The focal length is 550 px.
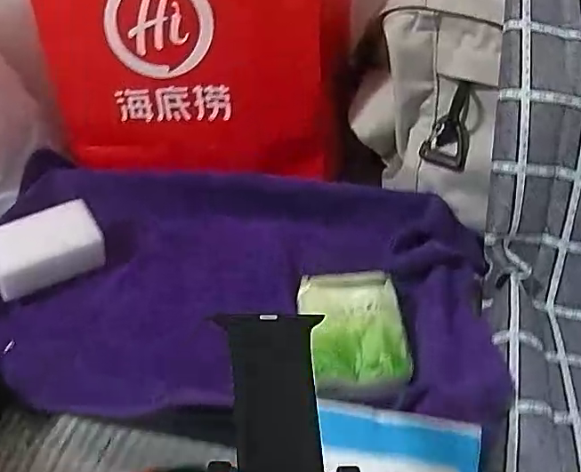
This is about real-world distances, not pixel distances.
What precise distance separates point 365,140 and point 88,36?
226mm

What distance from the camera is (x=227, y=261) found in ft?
1.250

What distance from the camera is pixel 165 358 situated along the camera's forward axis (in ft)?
1.015

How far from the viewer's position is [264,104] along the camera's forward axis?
38.8cm

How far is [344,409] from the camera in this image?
21.1 centimetres

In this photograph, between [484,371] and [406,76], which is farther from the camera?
[406,76]

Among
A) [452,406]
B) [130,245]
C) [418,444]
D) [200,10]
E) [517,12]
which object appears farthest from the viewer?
[130,245]

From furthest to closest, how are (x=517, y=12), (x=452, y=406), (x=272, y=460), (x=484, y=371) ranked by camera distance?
(x=517, y=12)
(x=484, y=371)
(x=452, y=406)
(x=272, y=460)

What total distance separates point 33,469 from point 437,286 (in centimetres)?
25.2

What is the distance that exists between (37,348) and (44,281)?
0.055m

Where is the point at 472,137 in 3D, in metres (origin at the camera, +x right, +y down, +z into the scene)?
(0.124, -0.071, 0.359)

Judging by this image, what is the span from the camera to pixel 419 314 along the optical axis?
0.973 feet

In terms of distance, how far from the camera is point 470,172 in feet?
1.189

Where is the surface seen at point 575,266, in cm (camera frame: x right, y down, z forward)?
(17.4, 1.2, 30.4)

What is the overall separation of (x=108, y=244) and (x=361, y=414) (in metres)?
0.266

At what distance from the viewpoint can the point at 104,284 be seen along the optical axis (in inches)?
14.54

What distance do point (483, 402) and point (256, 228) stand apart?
0.728 feet

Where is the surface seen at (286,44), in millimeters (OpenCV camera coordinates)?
(-2, -132, 359)

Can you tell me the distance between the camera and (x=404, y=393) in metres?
0.251

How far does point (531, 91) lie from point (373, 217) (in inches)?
5.88

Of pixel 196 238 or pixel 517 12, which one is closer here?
pixel 517 12

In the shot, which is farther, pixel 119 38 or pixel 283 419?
pixel 119 38

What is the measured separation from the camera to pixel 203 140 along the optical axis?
0.416 meters
